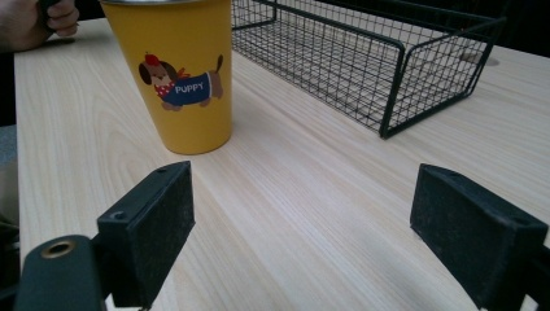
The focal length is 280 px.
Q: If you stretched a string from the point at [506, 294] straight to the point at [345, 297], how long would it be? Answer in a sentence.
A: The distance separating the point at [506, 294] and the point at [345, 297] is roughly 83 millimetres.
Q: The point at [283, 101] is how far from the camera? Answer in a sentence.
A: Relative to the camera, the point at [283, 101] sits at a depth of 289 millimetres.
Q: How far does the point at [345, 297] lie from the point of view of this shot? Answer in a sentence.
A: Judging by eye, the point at [345, 297] is 137 millimetres from the camera.
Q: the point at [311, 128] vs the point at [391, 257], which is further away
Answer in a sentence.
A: When the point at [311, 128] and the point at [391, 257] are compared by camera distance, the farther is the point at [311, 128].
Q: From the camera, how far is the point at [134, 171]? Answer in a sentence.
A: The camera is separated from the point at [134, 171] by 208 millimetres.
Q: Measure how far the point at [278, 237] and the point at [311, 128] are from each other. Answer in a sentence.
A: The point at [278, 237] and the point at [311, 128] are 116 millimetres apart.
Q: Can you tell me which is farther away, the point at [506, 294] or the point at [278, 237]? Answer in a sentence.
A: Of the point at [506, 294] and the point at [278, 237], the one with the larger depth is the point at [278, 237].
